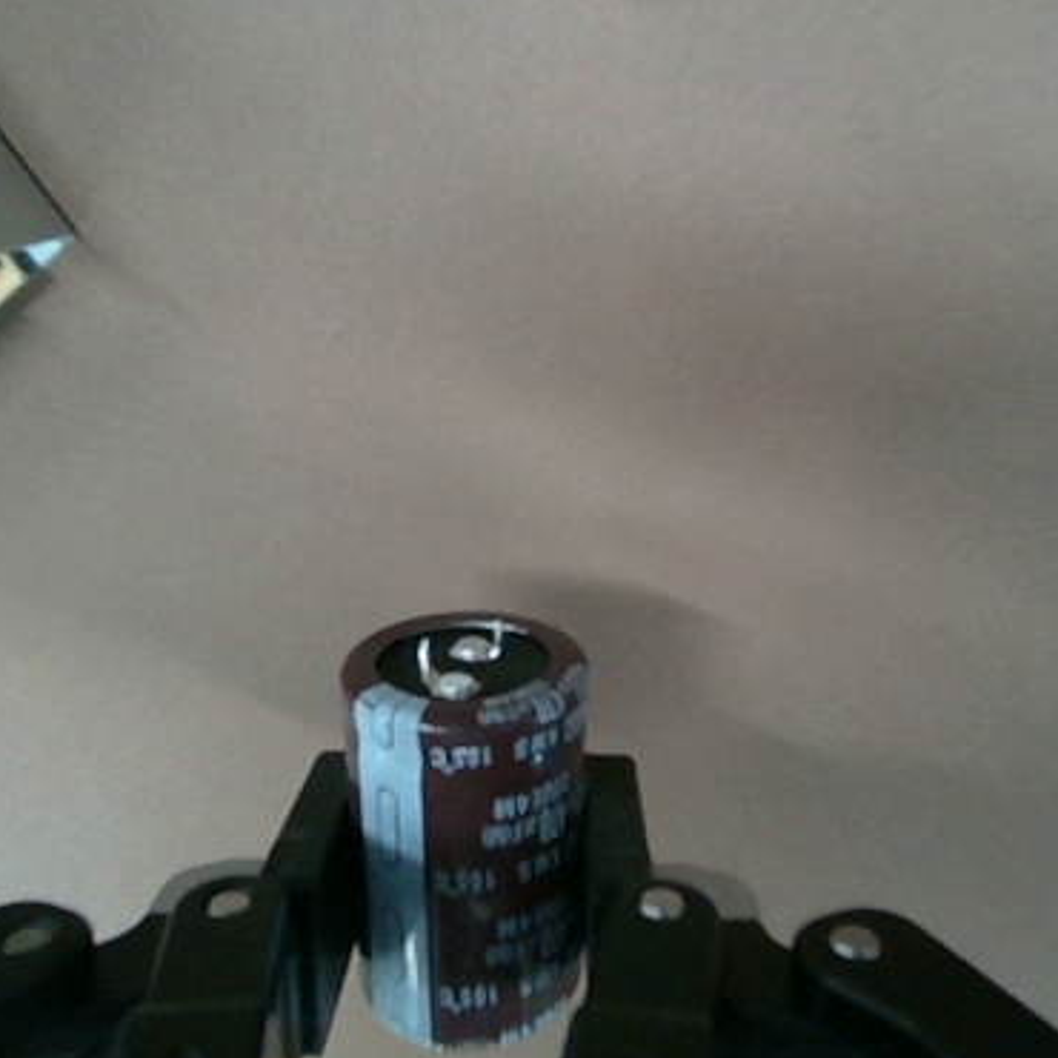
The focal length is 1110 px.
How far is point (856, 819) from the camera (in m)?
0.179
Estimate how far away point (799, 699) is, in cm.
17.4
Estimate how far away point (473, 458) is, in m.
0.173
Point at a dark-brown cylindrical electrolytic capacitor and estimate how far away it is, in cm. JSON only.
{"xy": [464, 830], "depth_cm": 12.7}
